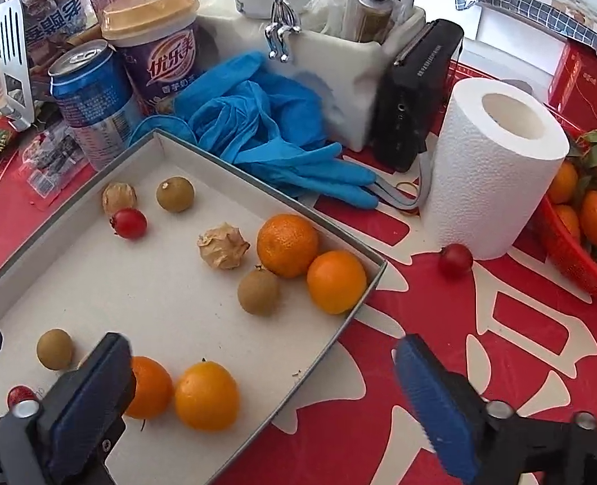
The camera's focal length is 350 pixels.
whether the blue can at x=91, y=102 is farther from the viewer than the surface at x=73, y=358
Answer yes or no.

Yes

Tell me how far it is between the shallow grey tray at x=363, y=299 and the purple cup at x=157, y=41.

~22.8cm

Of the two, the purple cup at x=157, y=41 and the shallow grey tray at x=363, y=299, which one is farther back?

The purple cup lies farther out.

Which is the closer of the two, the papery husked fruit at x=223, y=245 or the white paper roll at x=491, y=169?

Looks like the white paper roll.

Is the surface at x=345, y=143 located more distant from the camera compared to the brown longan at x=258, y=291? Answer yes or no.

Yes

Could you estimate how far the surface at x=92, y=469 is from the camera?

7.6cm or so.

